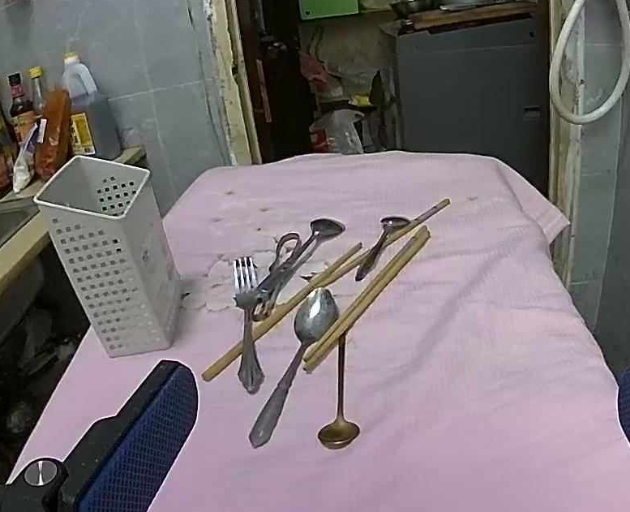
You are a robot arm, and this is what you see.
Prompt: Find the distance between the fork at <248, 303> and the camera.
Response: 49.1 centimetres

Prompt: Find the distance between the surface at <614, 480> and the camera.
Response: 24.4 centimetres

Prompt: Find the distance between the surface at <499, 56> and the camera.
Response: 122.0 centimetres

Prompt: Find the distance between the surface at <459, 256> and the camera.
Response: 49.7 centimetres

